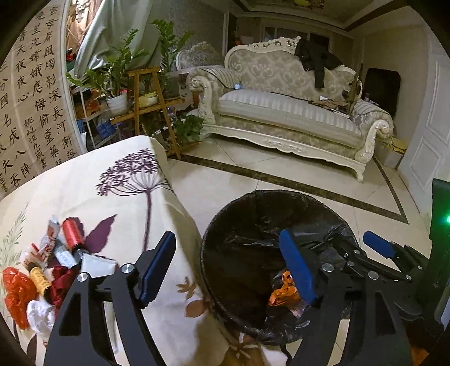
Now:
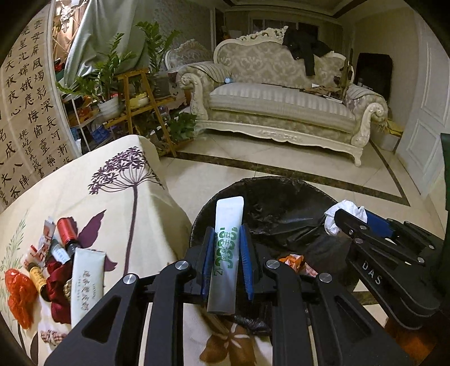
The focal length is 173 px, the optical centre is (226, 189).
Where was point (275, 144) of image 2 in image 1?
[280, 154]
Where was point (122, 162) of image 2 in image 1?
[134, 164]
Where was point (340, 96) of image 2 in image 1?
[347, 110]
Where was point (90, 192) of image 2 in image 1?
[99, 193]
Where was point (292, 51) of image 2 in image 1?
[303, 62]
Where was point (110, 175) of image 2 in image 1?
[120, 177]
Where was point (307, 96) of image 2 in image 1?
[315, 109]
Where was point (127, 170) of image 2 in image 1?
[139, 173]
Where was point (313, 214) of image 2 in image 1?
[319, 230]
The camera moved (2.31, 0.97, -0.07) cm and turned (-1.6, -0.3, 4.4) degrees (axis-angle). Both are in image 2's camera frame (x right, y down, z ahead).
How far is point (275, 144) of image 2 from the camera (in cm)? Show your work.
In image 1: (280, 154)
Lens distortion: small
Without the rotation = (280, 154) rotated by (1.6, 0.3, -4.4) degrees = (278, 145)
Parallax in x = 278 - 275 = 3 px, too small to triangulate
Depth by eye ~ 148.0 cm
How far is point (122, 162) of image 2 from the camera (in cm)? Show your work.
In image 1: (134, 164)
Lens distortion: too large to triangulate
Depth by eye ~ 25.3 cm
